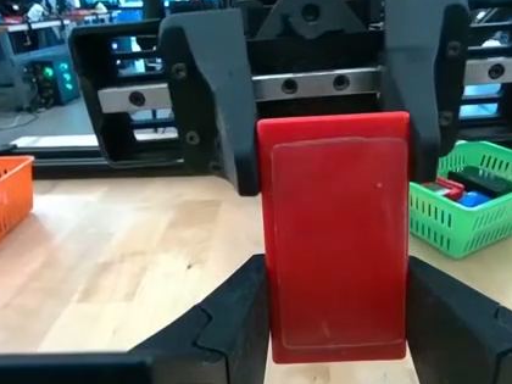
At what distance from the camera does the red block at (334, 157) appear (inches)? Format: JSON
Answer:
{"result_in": 3.5}
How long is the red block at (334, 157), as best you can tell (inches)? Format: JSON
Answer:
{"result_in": 2.3}
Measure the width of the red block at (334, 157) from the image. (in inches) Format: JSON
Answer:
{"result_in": 1.3}
